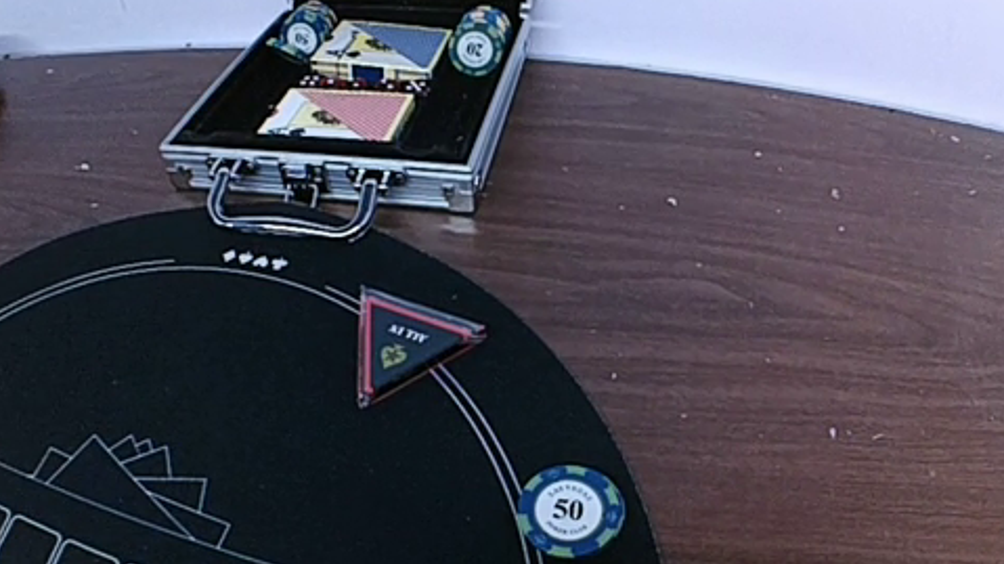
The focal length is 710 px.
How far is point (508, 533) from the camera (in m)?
0.270
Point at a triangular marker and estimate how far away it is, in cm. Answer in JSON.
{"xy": [409, 336], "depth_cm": 33.1}
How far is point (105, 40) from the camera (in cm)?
57.8
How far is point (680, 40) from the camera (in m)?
0.536
